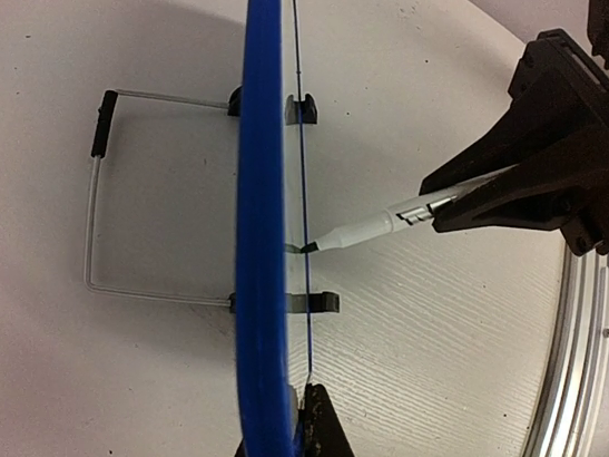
Relative to the jaws, the side-to-side position of the marker at 412,212 is 0.043m to the right.
To line the gripper up with the marker at 412,212 in its own frame, it must move 0.025m up.
Along where the gripper points, the separation between its tips and the marker at 412,212 is 0.061m.
